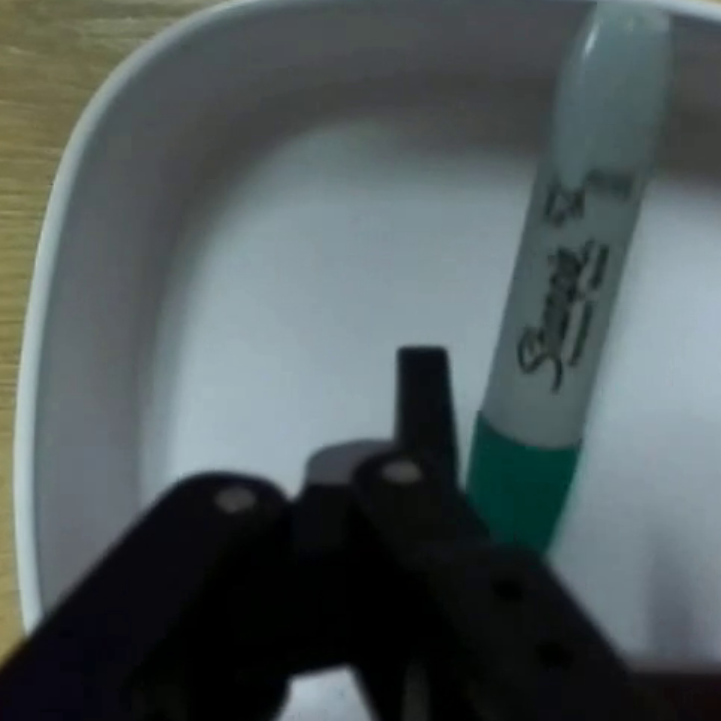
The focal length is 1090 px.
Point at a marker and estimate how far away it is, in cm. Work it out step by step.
Pixel: (612, 85)
Edge pixels: (516, 261), (618, 285)
Size in pixels = √((618 − 516)² + (285 − 261)²) = 105 px
True size ≈ 2.0 cm
Distance = focal length × true size / size in pixels = 1090 × 2.0 / 105 = 20.8 cm
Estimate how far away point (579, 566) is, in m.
0.264
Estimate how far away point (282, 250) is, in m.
0.261
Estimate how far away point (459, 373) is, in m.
0.263
